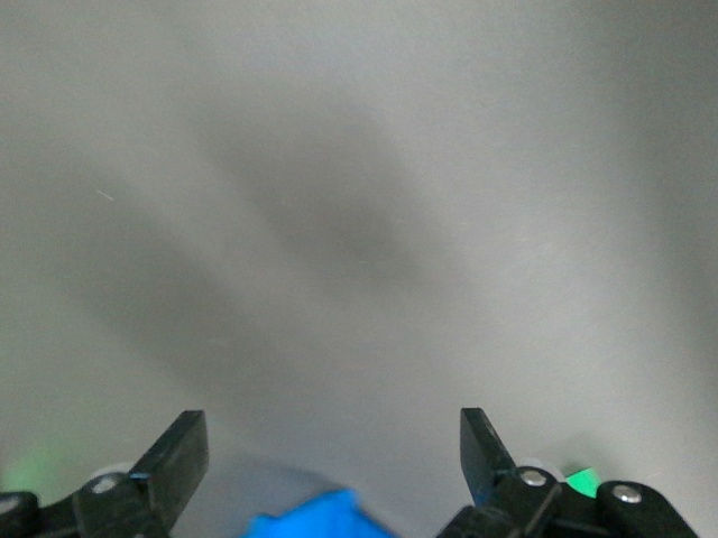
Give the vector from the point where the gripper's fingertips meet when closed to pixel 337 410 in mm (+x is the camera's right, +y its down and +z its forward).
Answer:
(-16, 81, 290)

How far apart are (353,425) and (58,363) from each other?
30.1cm

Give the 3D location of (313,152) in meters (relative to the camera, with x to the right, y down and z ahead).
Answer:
(-0.036, -0.090, 0.322)

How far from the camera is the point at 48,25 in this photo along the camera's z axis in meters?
0.28

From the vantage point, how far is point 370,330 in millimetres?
403

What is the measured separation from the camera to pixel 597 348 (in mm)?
413

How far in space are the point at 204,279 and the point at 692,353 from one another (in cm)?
46.3

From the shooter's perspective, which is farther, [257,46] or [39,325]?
[39,325]

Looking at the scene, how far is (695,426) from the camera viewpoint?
466 millimetres

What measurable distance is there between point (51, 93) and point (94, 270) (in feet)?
0.47

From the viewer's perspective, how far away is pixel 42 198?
13.36 inches

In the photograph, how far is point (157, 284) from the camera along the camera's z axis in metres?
0.38

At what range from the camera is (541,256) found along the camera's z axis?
364mm

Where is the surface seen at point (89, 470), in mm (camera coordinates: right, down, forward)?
(-317, 228, 500)

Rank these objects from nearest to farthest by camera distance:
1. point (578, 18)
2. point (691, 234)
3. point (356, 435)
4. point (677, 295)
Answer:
point (578, 18) < point (691, 234) < point (677, 295) < point (356, 435)

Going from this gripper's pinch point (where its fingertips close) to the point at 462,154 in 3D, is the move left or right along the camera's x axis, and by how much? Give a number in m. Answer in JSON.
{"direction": "right", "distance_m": 0.085}

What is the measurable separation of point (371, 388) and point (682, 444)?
14.10 inches

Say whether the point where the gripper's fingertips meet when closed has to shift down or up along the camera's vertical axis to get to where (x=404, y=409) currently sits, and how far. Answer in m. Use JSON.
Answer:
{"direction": "down", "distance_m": 0.080}

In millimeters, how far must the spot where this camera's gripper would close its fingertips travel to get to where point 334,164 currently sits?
217

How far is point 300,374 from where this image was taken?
43.0 centimetres

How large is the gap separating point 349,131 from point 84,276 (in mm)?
261

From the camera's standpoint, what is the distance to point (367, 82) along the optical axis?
0.30 metres

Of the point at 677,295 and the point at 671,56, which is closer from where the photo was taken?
the point at 671,56

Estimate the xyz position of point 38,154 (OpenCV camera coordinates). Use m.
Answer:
(-0.242, -0.090, 0.323)

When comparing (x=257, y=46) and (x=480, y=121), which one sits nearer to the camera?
(x=257, y=46)

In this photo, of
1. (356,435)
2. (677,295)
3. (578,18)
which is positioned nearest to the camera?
(578,18)

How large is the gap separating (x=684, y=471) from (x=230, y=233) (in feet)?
1.87
